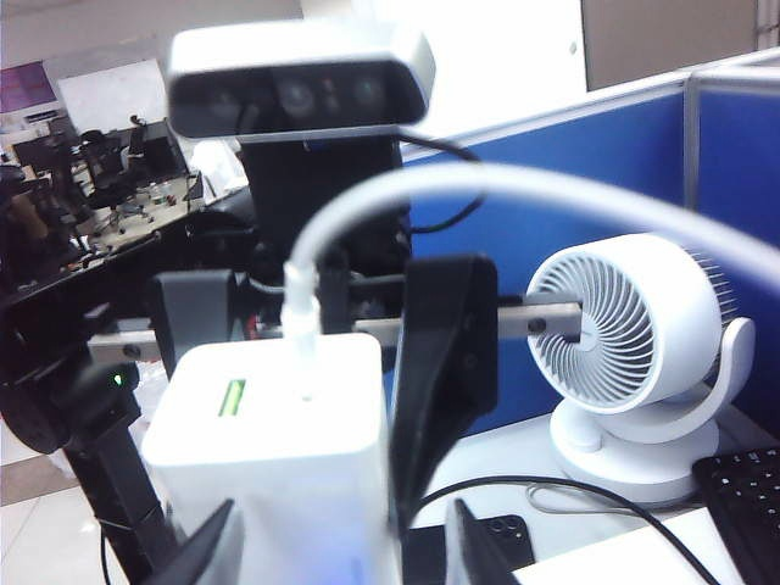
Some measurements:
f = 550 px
**distance left right from fingers to the green indicator light at (234, 393)?**
left: 1.0 inches

**How far does the hand have to reach forward to get level with the green indicator light at (234, 393)?**
0.9 inches

**In the gripper's frame of reference, is the green indicator light at (234, 393) up or down from the jaws' axis, and how much?**
up: 0.2 inches

